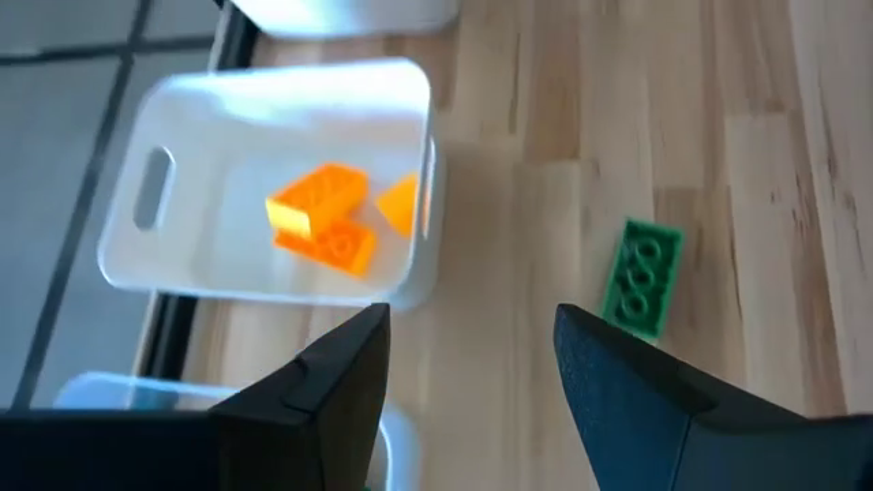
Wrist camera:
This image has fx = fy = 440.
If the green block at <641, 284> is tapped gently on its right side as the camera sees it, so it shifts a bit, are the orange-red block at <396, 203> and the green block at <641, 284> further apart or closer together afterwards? Closer together.
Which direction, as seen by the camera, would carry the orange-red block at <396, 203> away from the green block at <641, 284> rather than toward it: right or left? Left.
